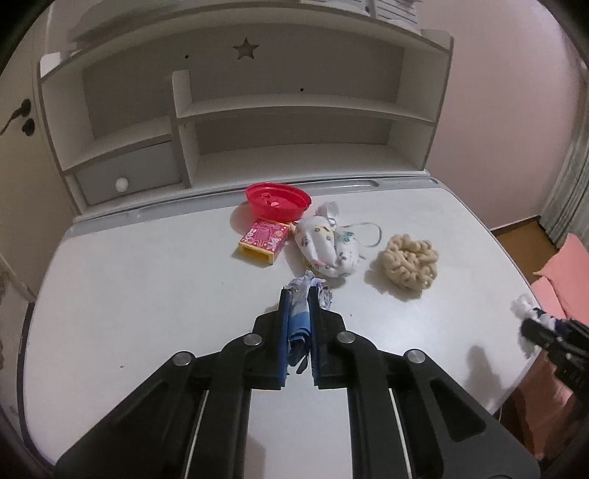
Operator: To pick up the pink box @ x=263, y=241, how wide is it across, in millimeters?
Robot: About 44 millimeters, judging by the image.
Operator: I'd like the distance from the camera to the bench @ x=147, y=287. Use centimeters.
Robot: Roughly 21.1 centimeters from the viewpoint.
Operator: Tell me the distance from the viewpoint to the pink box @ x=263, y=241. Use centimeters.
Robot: About 24.5 centimeters.
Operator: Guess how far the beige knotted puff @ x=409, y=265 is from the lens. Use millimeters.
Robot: Depth: 214 millimeters.
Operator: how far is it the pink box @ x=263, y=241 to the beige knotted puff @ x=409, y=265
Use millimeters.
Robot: About 158 millimeters apart.
